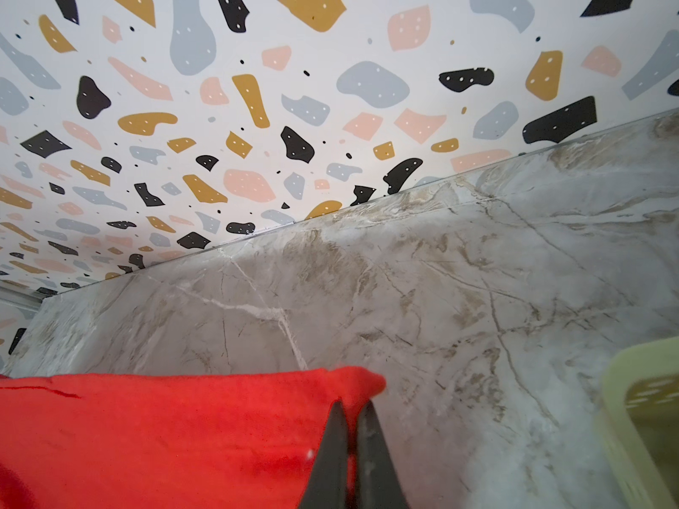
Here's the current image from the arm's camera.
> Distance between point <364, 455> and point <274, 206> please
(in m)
About 0.345 m apart.
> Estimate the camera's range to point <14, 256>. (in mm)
Roughly 556 mm from the viewpoint.
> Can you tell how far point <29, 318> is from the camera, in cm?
I'd say 68.6 cm.
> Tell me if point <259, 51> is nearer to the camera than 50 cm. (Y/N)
Y
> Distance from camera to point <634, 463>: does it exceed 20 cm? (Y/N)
N
